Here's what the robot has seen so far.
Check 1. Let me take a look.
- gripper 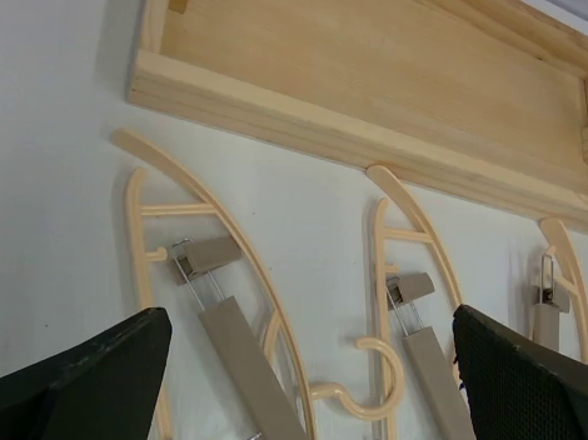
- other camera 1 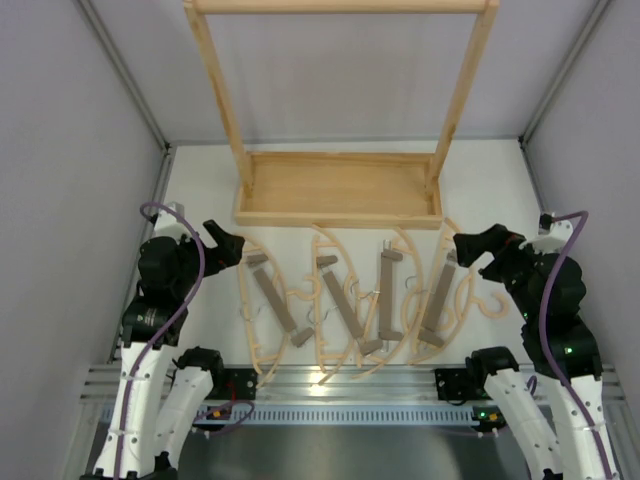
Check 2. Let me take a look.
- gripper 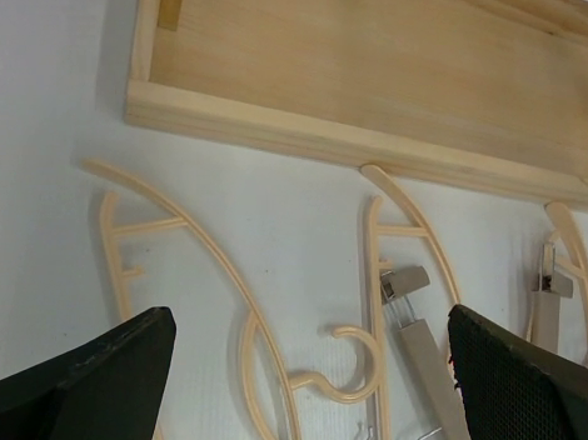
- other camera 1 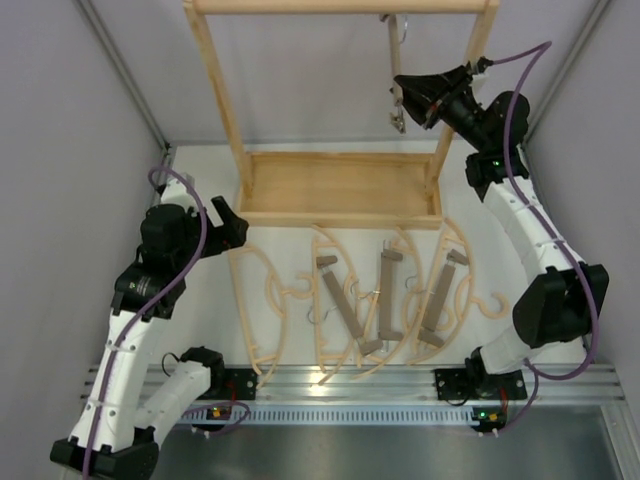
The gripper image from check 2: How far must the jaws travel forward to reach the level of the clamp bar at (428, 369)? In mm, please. 123
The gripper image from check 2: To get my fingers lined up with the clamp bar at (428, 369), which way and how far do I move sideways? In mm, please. 110 right
